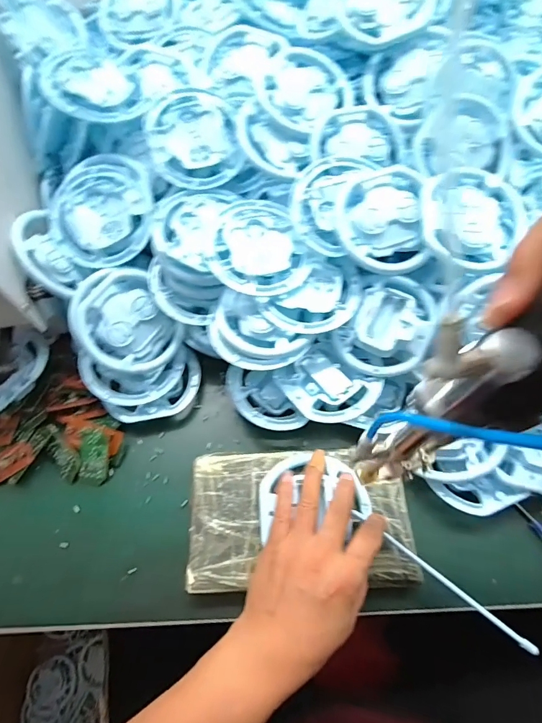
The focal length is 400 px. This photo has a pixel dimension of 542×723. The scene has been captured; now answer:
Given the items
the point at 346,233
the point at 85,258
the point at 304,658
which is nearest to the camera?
the point at 304,658

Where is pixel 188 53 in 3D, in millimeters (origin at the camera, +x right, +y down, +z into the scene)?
(-92, -342, 446)

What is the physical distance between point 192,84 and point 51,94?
0.477 feet

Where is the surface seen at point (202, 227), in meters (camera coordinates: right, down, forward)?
(-0.069, -0.135, 0.407)

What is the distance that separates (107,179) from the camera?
1.389 ft

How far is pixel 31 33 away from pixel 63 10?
0.255 feet

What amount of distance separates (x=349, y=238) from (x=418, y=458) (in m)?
0.211

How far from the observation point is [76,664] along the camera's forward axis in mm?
915

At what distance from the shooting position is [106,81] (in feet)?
1.385

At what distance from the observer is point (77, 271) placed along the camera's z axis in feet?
1.380

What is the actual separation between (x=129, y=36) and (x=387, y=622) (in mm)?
805

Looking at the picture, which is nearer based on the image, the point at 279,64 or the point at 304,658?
the point at 304,658

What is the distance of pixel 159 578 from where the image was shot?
37.3 cm

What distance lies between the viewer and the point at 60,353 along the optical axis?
46.9 cm

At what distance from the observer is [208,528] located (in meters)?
0.371

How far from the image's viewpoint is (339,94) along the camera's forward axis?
42.8cm

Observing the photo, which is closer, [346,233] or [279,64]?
[346,233]

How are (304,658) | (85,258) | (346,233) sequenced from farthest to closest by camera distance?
1. (85,258)
2. (346,233)
3. (304,658)

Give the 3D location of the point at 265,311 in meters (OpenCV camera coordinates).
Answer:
(-0.005, -0.047, 0.381)

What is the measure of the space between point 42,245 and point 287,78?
11.96 inches

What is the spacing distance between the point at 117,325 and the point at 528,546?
1.467 feet

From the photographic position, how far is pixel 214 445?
43.2 cm

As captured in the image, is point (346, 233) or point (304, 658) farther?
point (346, 233)
